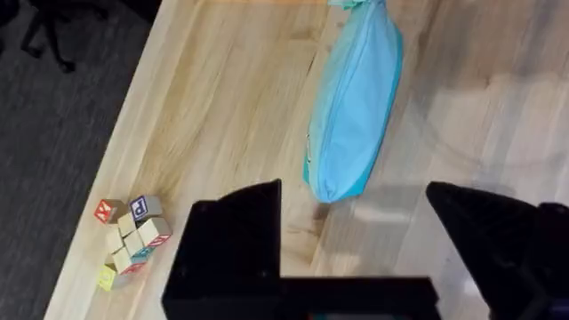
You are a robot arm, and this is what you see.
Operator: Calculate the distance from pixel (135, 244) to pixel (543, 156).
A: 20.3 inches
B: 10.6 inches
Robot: A
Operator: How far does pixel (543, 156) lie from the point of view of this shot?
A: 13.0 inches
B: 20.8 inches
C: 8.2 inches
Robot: A
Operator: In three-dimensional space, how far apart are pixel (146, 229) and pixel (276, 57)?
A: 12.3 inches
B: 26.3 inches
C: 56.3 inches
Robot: A
